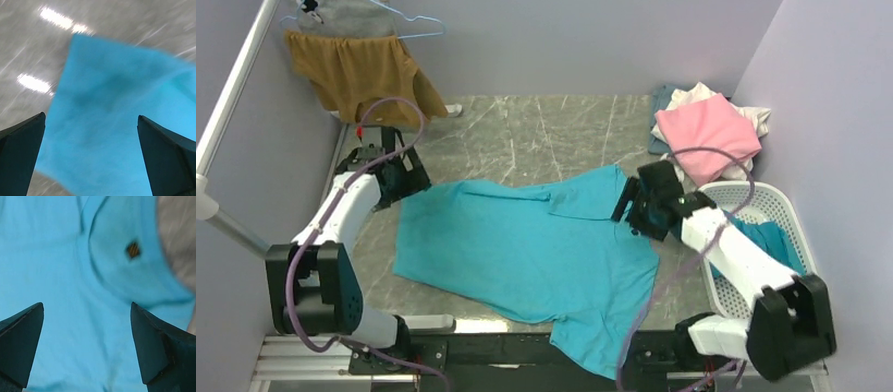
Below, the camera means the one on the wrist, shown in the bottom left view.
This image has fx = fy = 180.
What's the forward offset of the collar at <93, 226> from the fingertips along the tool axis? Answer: 100 mm
